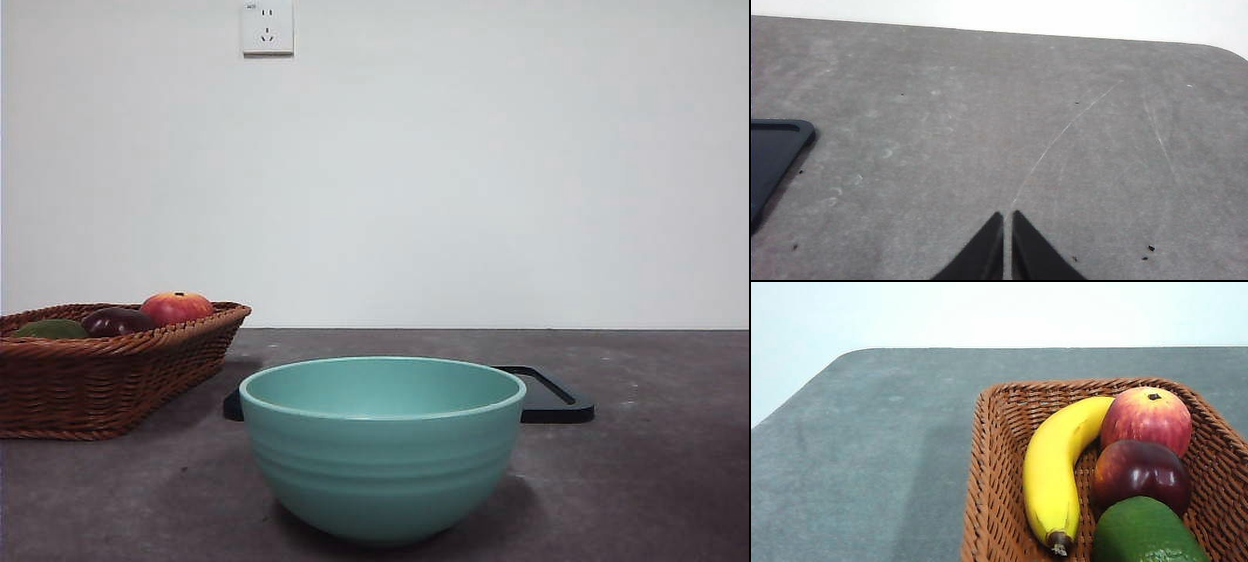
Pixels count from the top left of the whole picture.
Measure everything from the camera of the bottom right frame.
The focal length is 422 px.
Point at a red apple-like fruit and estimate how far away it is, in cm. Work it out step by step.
Position in the image: (1147, 416)
Opposite edges: (1106, 414), (1191, 424)
Size in the image = sqrt((1191 - 1106)^2 + (424 - 414)^2) = 86 px
Actual size ≈ 6.3 cm
Distance from the camera = focal length * actual size / size in the image = 422 * 6.3 / 86 = 30.9 cm
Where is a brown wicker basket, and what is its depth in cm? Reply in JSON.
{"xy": [988, 493], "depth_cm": 25.5}
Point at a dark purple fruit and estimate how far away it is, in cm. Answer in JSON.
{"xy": [1141, 472], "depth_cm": 26.9}
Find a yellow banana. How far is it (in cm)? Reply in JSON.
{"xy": [1055, 471], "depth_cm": 29.1}
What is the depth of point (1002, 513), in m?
0.264
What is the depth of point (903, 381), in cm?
56.9
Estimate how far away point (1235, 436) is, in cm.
30.7
